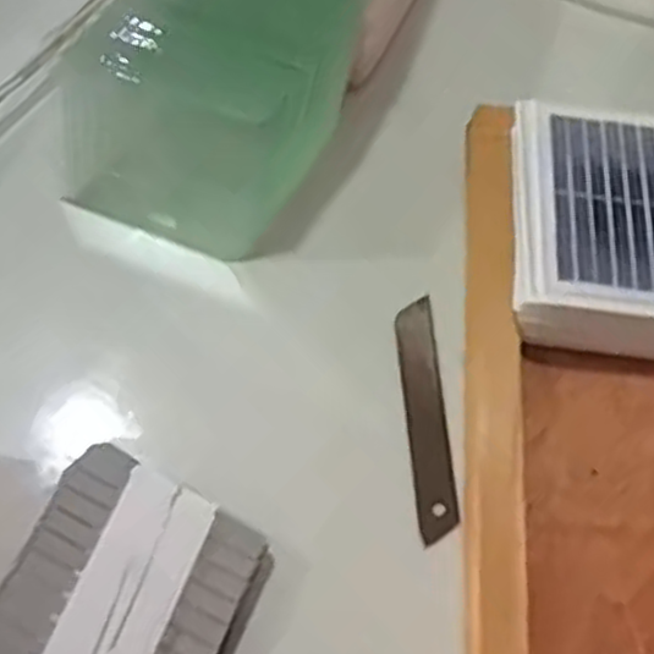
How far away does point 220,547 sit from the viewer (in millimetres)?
356

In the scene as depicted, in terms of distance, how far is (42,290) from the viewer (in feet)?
1.305

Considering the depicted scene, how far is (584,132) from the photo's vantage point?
392 mm

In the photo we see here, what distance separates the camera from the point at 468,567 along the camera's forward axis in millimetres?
377

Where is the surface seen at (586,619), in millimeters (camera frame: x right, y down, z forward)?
(99, 110, 380)

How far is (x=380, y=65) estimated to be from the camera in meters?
0.458

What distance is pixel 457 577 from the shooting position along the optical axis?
1.254ft

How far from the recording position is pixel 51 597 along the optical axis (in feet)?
1.113

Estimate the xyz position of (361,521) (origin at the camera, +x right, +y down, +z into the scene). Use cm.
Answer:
(1.3, 7.8, 39.3)

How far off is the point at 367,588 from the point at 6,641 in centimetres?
14.0

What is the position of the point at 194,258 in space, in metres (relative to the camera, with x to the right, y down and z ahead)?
(-0.063, -0.034, 0.418)

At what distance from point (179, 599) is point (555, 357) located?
0.191 meters

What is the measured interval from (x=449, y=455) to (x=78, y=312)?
0.570ft

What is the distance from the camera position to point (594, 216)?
0.379 meters

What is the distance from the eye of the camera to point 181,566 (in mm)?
352
